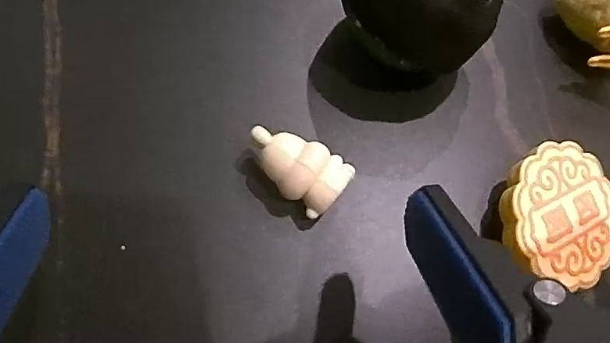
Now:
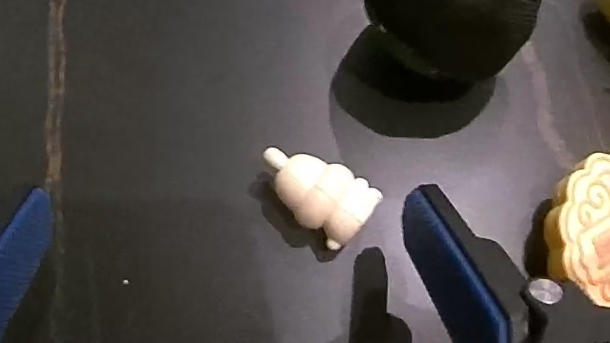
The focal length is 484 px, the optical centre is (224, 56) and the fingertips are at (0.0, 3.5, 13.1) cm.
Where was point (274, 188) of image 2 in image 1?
[259, 164]
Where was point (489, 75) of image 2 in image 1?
[452, 69]
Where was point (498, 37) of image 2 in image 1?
[463, 38]
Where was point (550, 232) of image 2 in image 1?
[504, 209]
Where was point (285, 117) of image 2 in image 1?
[268, 101]
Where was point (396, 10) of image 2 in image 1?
[370, 9]
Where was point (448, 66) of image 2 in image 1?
[415, 59]
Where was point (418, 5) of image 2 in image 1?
[392, 6]
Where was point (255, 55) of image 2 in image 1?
[240, 43]
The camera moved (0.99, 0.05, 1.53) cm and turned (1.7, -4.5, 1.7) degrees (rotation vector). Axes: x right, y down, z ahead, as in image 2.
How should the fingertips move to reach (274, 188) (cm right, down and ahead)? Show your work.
Same point in image 1: (259, 164)
Lens distortion: small
With the camera's turn undone = (259, 164) rotated by (-1.7, 4.5, -1.7) degrees = (301, 179)
Disparity in x = 301 - 274 = 27 px
Pixels from centre = 301 - 224 = 77 px
Depth = (focal length * move right - pixels from centre * move ahead) / disparity = (484 * 0.99 - 77 * 1.53) / 27 = (479.16 - 117.81) / 27 = 361.35 / 27 = 13.4 cm
Right of the camera = (x - centre x) * depth / focal length = (274 - 224) * 13.4 / 484 = 1.4 cm
Down from the camera = (y - centre y) * depth / focal length = (188 - 56) * 13.4 / 484 = 3.7 cm
From the fingertips = (right, down, depth) - fingertips = (1.4, 3.7, 13.4) - (0.0, 3.5, 13.1) = (1.4, 0.2, 0.3) cm
Is that point where the fingertips would close? yes
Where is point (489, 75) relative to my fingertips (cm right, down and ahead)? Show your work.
Same point in image 1: (452, 69)
Lens distortion: too large to triangulate
Estimated depth ≈ 13.8 cm
Right of the camera ≈ 8.5 cm
Down from the camera ≈ 0.6 cm
From the fingertips = (right, down, depth) - fingertips = (8.5, 0.6, 13.8) - (0.0, 3.5, 13.1) = (8.5, -2.9, 0.7) cm
Is that point where the fingertips would close? no
